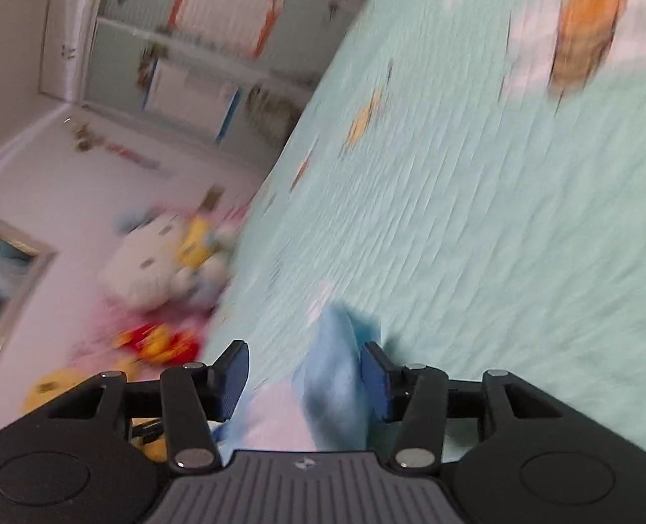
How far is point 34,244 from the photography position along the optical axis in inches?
58.59

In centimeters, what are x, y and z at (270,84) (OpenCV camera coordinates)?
(-30.3, -104.2, 202.8)

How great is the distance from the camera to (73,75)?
196.1 cm

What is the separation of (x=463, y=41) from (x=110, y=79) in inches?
99.89

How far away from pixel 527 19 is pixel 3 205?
2.286 m

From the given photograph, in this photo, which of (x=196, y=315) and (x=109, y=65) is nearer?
(x=196, y=315)

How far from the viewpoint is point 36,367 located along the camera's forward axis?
1.228 meters

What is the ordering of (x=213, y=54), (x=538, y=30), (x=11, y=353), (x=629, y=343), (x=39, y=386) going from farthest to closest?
(x=213, y=54) → (x=11, y=353) → (x=39, y=386) → (x=538, y=30) → (x=629, y=343)

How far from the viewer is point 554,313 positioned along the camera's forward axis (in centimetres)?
12.1

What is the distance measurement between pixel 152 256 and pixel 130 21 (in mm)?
1560

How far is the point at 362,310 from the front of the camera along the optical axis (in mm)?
284

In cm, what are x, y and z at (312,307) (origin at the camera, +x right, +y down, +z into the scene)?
(-1.1, 4.9, 40.5)

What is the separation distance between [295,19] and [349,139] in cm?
160.1

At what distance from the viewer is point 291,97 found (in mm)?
2079

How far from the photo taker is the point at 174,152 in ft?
7.519

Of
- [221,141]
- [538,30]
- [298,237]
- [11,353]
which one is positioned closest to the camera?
[538,30]

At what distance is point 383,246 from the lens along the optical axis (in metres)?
0.297

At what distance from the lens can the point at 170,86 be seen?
2059 mm

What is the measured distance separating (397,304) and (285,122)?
217.6 centimetres

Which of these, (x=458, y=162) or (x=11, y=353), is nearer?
(x=458, y=162)

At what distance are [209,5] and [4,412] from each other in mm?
2257

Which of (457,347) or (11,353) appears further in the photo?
(11,353)

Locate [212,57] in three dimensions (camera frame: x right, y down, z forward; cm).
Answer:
(-64.0, -120.4, 191.5)
